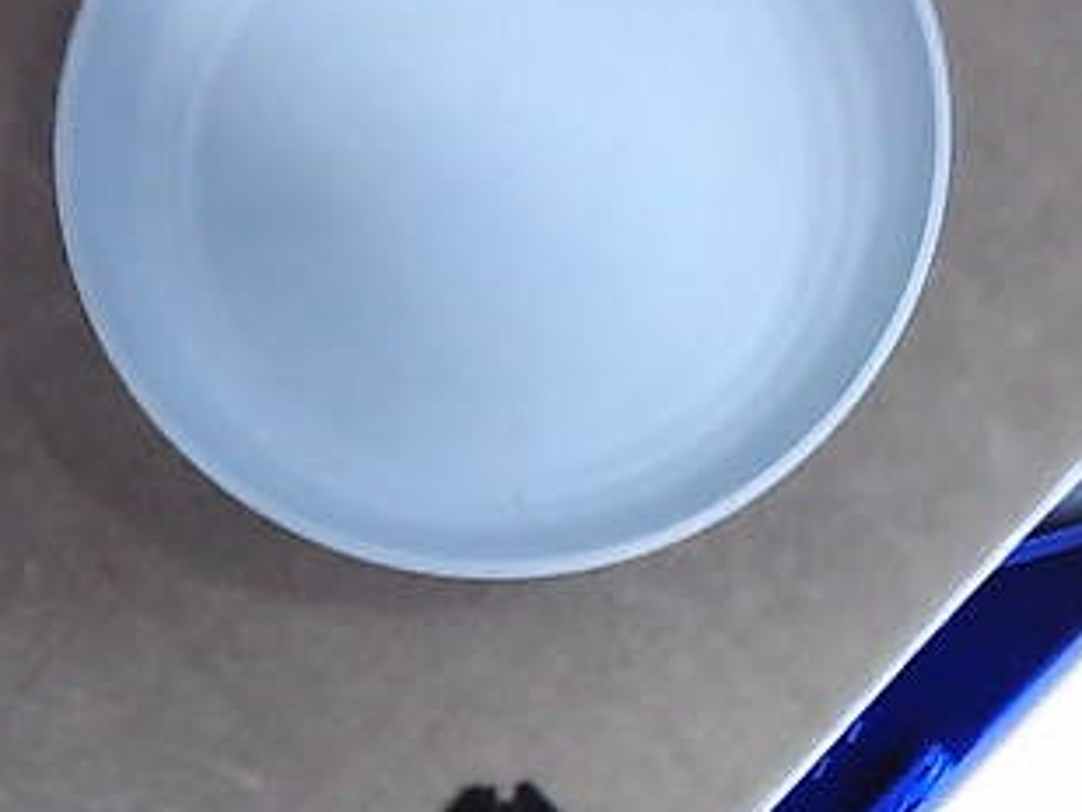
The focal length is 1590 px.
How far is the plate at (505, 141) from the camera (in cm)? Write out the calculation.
Physical size ≈ 19.8 cm
Edges: (54, 145), (950, 145)
Size in the image = 950 − 54 = 896 px
Distance from the camera = focal length × physical size / size in the image = 1590 × 19.8 / 896 = 35.1 cm
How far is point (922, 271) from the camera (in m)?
0.34
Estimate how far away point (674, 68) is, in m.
0.37
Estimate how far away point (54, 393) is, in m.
0.38
